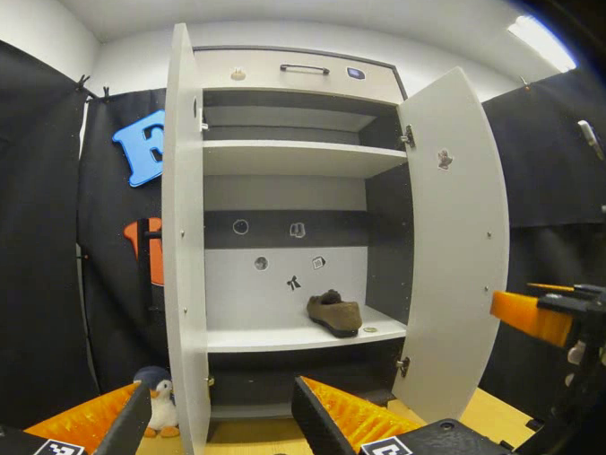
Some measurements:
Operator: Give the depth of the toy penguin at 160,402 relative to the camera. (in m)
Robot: about 0.496 m
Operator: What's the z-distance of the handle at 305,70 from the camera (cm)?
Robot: about 58.8 cm
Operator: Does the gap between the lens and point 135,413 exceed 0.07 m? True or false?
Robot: true
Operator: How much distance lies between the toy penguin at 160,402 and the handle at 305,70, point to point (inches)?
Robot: about 37.9 in
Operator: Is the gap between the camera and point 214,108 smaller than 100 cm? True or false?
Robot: true
